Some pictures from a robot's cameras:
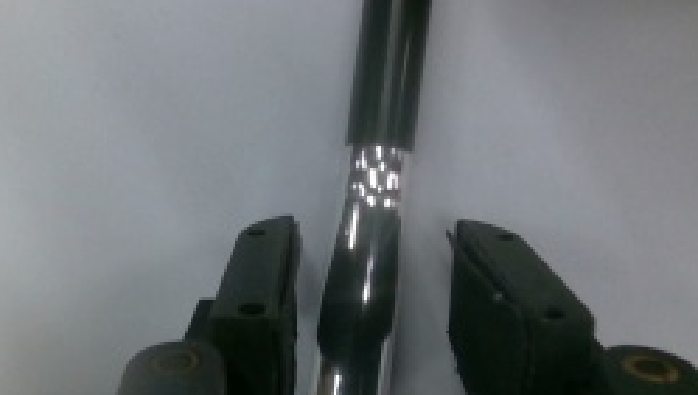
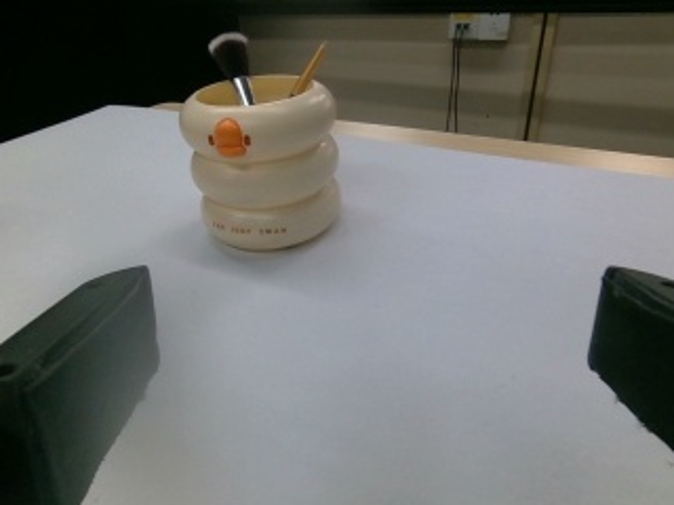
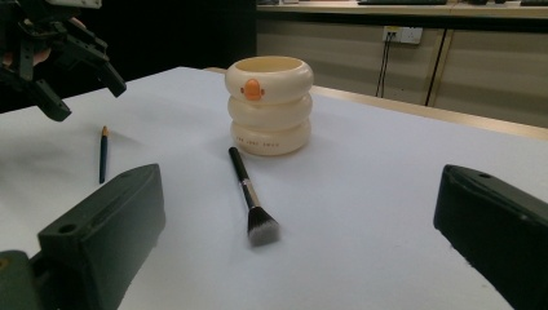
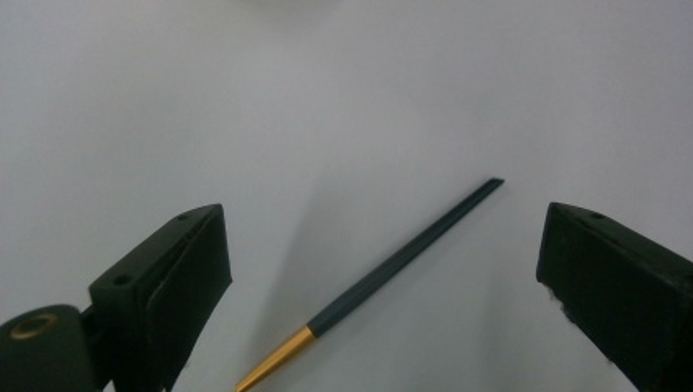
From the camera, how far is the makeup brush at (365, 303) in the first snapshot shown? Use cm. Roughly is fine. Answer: 9 cm
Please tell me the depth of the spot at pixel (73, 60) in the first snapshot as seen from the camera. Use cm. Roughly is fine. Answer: 12 cm
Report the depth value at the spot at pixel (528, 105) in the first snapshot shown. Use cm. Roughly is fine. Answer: 11 cm
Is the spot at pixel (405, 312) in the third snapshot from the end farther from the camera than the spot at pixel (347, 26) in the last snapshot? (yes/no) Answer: yes
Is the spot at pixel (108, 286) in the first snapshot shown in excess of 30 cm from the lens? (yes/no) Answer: no
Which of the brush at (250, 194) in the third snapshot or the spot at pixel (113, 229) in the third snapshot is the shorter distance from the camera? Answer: the spot at pixel (113, 229) in the third snapshot
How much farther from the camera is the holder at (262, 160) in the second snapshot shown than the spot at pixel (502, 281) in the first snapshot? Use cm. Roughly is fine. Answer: 20 cm
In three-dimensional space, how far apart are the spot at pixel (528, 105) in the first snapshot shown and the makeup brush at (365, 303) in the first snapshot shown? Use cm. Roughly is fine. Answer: 5 cm
